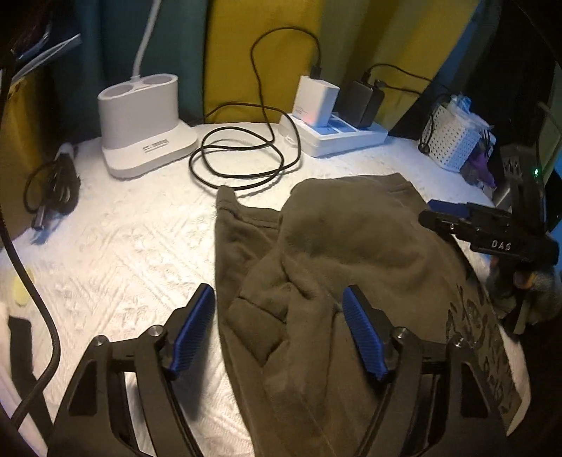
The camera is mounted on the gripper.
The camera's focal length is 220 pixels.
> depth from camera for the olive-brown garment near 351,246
approximately 13.5 centimeters
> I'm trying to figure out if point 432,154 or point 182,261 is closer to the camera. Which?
point 182,261
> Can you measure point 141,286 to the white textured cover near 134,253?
approximately 2.5 centimeters
